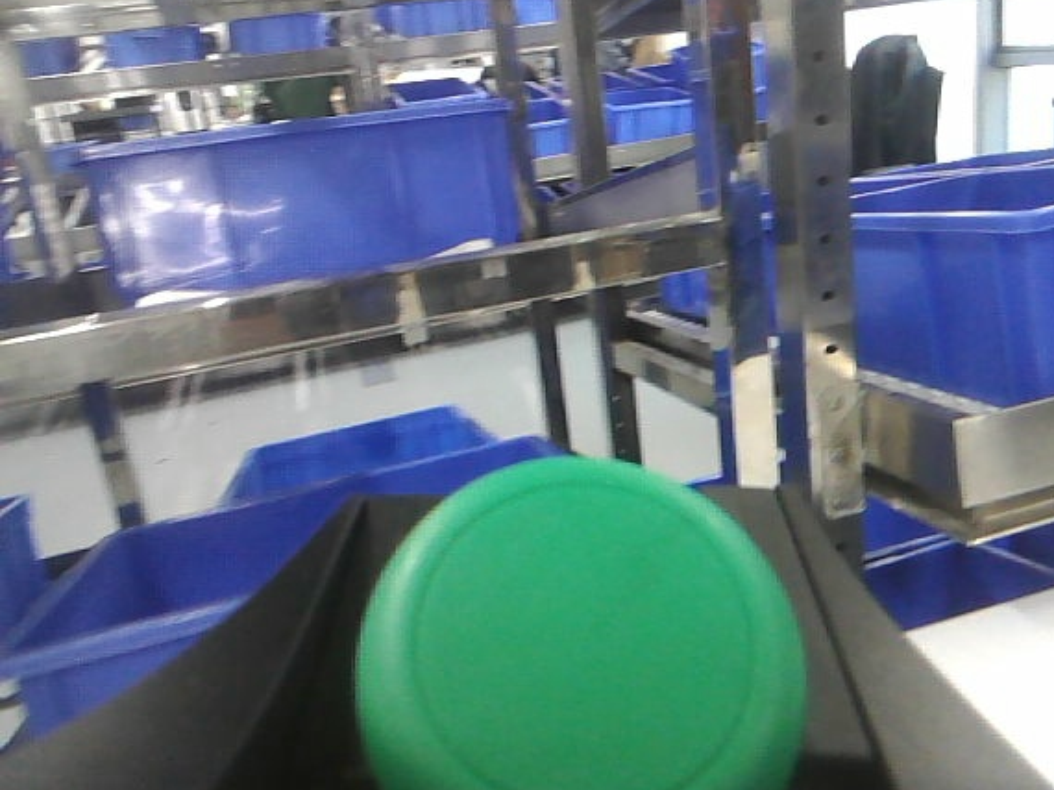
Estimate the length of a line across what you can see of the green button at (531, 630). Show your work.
Real size ~ 3.7 cm
Edge pixels: (363, 630), (797, 630)
Apparent size = 797 - 363 = 434 px
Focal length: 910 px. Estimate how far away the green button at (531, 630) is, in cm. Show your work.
Depth = focal length * real size / apparent size = 910 * 3.7 / 434 = 7.8 cm
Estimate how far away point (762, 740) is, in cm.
7.1
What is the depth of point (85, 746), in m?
0.069
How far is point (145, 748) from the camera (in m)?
0.069
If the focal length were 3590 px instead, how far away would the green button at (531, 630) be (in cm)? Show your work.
Depth = focal length * real size / apparent size = 3590 * 3.7 / 434 = 30.6 cm
